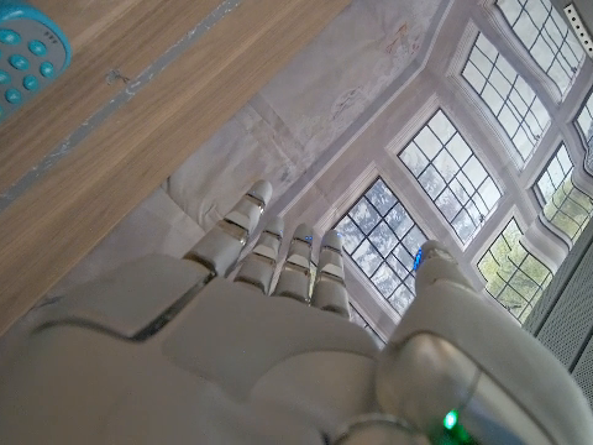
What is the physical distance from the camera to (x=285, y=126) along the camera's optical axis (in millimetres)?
604

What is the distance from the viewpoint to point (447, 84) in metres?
0.703

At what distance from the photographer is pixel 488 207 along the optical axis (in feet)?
2.305

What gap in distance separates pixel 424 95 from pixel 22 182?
75.4 cm

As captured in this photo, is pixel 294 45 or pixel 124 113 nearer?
pixel 124 113

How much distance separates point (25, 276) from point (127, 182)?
0.578 ft

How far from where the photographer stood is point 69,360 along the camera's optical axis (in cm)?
5.2

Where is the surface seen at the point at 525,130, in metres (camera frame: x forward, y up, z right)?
(0.754, 0.241, 0.651)

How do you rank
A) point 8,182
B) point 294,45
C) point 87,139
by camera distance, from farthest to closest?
point 294,45 > point 87,139 > point 8,182

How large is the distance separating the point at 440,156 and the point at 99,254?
766 mm

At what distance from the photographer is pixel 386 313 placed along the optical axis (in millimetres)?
624

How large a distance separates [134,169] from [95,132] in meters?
0.121

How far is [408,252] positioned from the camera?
0.638 m

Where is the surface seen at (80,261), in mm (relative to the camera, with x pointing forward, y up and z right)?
(508, -65, -384)

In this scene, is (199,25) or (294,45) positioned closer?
(199,25)

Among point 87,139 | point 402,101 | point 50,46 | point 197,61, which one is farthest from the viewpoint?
point 402,101

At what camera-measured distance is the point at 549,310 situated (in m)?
1.452

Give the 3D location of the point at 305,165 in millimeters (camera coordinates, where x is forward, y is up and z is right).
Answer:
(602, 115, 22)

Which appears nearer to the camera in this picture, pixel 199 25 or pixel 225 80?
pixel 199 25

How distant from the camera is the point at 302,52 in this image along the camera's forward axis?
0.625 m

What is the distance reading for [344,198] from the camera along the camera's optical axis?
2.001ft

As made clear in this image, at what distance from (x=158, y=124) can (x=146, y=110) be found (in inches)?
1.56

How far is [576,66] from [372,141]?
770 mm
